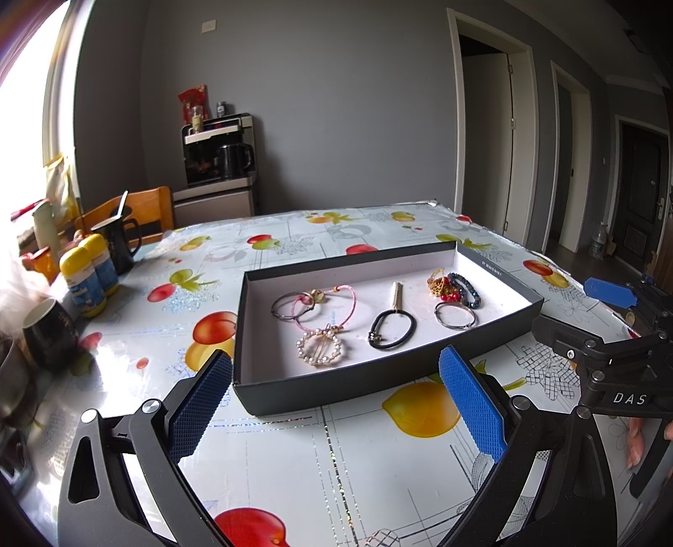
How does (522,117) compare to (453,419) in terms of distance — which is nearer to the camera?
(453,419)

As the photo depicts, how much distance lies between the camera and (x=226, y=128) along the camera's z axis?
1035 millimetres

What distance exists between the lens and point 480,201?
6.766ft

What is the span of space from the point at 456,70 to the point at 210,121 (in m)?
1.552

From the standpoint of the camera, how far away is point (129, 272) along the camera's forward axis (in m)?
0.410

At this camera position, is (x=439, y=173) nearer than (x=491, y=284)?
No

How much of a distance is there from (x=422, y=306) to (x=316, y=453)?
0.193 metres

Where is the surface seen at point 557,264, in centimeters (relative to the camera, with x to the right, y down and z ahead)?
(219.6, -14.6, 189.5)

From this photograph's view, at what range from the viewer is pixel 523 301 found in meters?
0.234

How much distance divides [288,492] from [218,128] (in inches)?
56.77

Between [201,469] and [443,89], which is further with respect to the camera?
[443,89]

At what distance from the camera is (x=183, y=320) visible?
276 millimetres

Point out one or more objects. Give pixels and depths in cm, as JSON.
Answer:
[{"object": "shallow dark cardboard tray", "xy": [269, 393], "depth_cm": 15.7}]

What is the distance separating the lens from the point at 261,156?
127.8 cm

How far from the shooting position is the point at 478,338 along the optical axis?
0.191 meters

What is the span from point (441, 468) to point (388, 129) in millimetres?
1584

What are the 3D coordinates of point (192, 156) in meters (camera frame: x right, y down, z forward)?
(-0.777, -0.659, 1.128)

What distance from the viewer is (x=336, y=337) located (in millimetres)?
234
